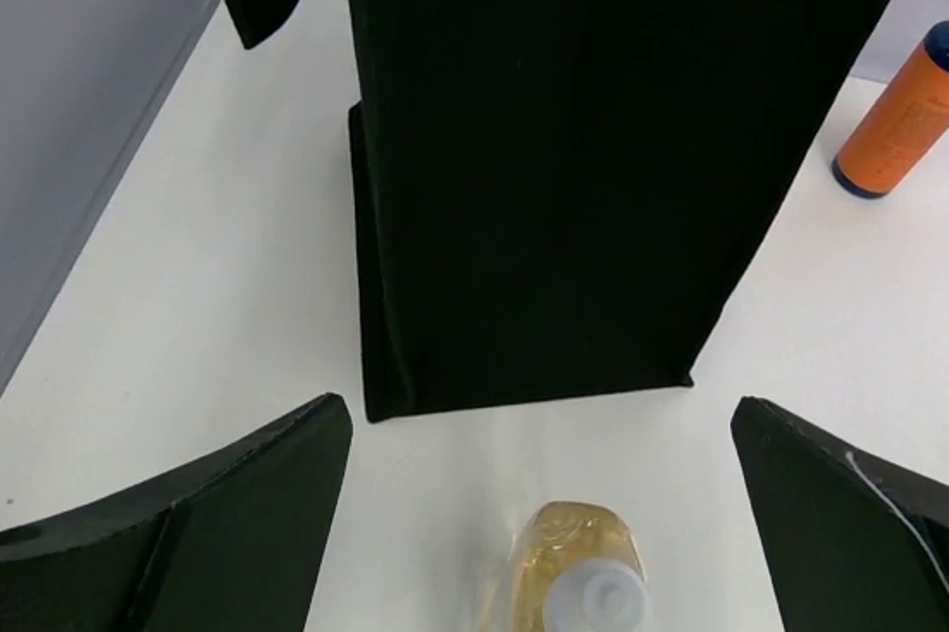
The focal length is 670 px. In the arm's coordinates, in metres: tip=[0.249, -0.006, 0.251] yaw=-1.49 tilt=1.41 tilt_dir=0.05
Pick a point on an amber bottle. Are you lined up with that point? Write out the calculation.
Amber bottle: pixel (569, 625)
Spot straight below the gripper: (467, 599)
Gap right in the image ≈ 0.021 m
Gap up in the image ≈ -0.033 m
Image right, in the arm's axes = (cos(yaw), sin(yaw)) = (cos(-1.49), sin(-1.49)) = (0.081, -0.997)
Image up, in the arm's axes = (-sin(yaw), cos(yaw)) = (0.997, 0.081)
Move = gap right × image right + gap up × image up = 0.021 × (0.081, -0.997) + (-0.033) × (0.997, 0.081) = (-0.031, -0.024) m
New position = tip + move = (0.249, -0.006) + (-0.031, -0.024) = (0.218, -0.030) m
Length of the move = √((-0.031)² + (-0.024)²) = 0.039 m
Lined up (within 0.02 m)? 0.039 ≥ 0.02, so no
